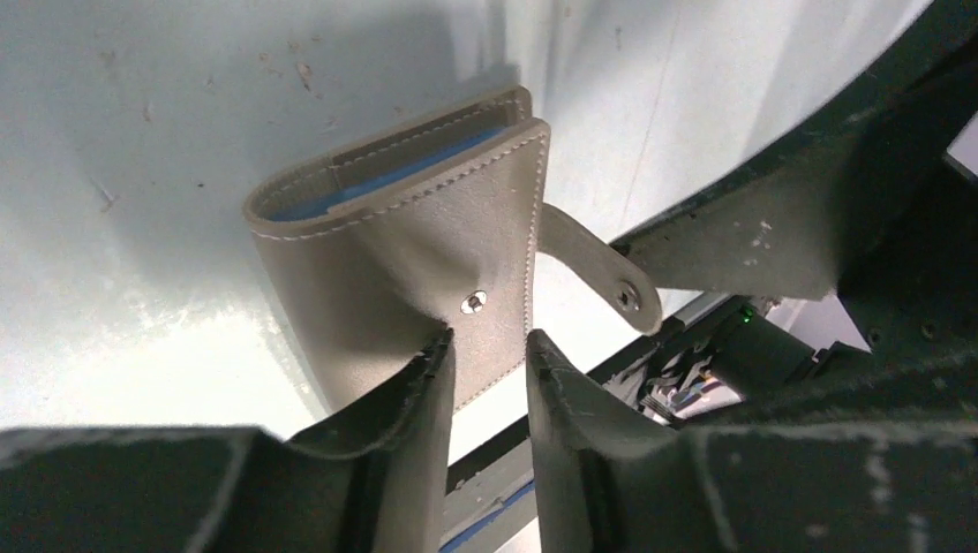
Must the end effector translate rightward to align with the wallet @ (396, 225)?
nope
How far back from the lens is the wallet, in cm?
11.0 cm
